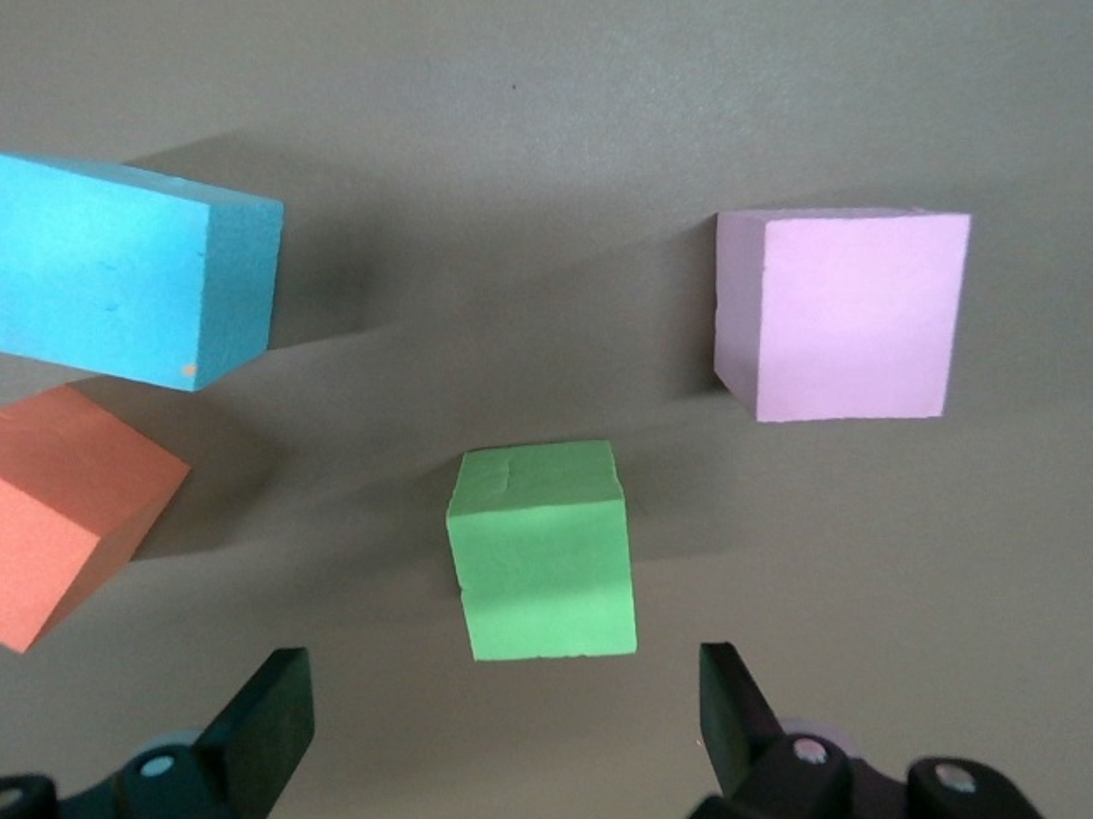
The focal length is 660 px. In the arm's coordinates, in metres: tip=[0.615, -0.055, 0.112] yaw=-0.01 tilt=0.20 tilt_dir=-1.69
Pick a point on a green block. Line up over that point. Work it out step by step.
Green block: pixel (537, 512)
Where the gripper would land: (519, 535)
Offset right in the image ≈ 0.006 m
Offset up in the image ≈ 0.008 m
Image right, in the arm's axes = (cos(yaw), sin(yaw)) = (cos(-0.01), sin(-0.01)) = (1.000, -0.010)
Image up, in the arm's axes = (-sin(yaw), cos(yaw)) = (0.010, 1.000)
Move = offset right × image right + offset up × image up = 0.006 × (1.000, -0.010) + 0.008 × (0.010, 1.000) = (0.006, 0.008) m
Goal = tip + move = (0.615, -0.055) + (0.006, 0.008) = (0.621, -0.047) m
Distance to move = √(0.006² + 0.008²) = 0.010 m
Lined up before the move (within 0.02 m)? 0.010 < 0.02, so yes
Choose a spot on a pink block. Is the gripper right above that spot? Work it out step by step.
Pink block: pixel (837, 299)
Where the gripper would land: (519, 535)
Offset right in the image ≈ 0.096 m
Offset up in the image ≈ 0.078 m
Image right, in the arm's axes = (cos(yaw), sin(yaw)) = (cos(-0.01), sin(-0.01)) = (1.000, -0.010)
Image up, in the arm's axes = (-sin(yaw), cos(yaw)) = (0.010, 1.000)
Move = offset right × image right + offset up × image up = 0.096 × (1.000, -0.010) + 0.078 × (0.010, 1.000) = (0.097, 0.077) m
Goal = tip + move = (0.615, -0.055) + (0.097, 0.077) = (0.712, 0.022) m
Distance to move = √(0.097² + 0.077²) = 0.124 m
Lined up (within 0.02 m)? 0.124 ≥ 0.02, so no
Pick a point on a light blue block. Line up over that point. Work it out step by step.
Light blue block: pixel (139, 273)
Where the gripper would land: (519, 535)
Offset right in the image ≈ -0.110 m
Offset up in the image ≈ 0.087 m
Image right, in the arm's axes = (cos(yaw), sin(yaw)) = (cos(-0.01), sin(-0.01)) = (1.000, -0.010)
Image up, in the arm's axes = (-sin(yaw), cos(yaw)) = (0.010, 1.000)
Move = offset right × image right + offset up × image up = -0.110 × (1.000, -0.010) + 0.087 × (0.010, 1.000) = (-0.109, 0.088) m
Goal = tip + move = (0.615, -0.055) + (-0.109, 0.088) = (0.506, 0.033) m
Distance to move = √((-0.109)² + 0.088²) = 0.140 m
Lined up before the move (within 0.02 m)? 0.140 ≥ 0.02, so no
